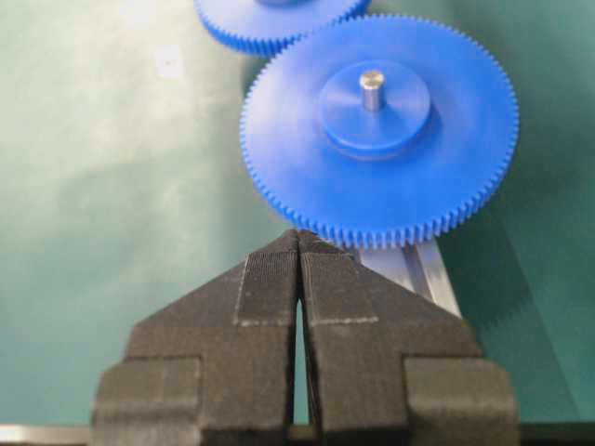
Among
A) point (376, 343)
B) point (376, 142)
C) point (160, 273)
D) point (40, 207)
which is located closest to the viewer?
point (376, 343)

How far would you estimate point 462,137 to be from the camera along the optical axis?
0.309 metres

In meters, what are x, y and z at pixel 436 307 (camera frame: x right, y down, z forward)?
(0.024, 0.013, 0.100)

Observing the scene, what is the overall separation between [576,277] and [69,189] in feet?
1.045

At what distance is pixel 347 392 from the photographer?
8.4 cm

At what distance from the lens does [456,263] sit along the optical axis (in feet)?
1.114

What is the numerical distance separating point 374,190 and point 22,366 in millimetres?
227

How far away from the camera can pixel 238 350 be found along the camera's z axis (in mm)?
87

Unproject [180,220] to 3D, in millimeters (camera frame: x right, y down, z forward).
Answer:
(-71, -7, 381)

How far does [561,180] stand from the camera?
35.3 cm

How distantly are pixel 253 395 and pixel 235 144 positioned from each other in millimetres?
331

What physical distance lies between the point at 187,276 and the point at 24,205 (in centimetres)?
13.2

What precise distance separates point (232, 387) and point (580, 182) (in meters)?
0.326

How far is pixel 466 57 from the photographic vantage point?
331 millimetres

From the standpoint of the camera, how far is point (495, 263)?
0.336m

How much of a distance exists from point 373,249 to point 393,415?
9.69 inches

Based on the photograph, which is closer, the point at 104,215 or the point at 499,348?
the point at 499,348

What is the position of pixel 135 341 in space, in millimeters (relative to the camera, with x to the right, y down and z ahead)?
(-24, 16, 90)

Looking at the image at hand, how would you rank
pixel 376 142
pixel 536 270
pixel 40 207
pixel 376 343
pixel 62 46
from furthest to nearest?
1. pixel 62 46
2. pixel 40 207
3. pixel 536 270
4. pixel 376 142
5. pixel 376 343

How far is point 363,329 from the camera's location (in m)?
0.093

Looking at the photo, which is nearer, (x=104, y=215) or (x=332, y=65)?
(x=332, y=65)

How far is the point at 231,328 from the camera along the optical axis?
0.094 metres

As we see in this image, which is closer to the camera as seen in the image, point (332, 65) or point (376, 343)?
point (376, 343)
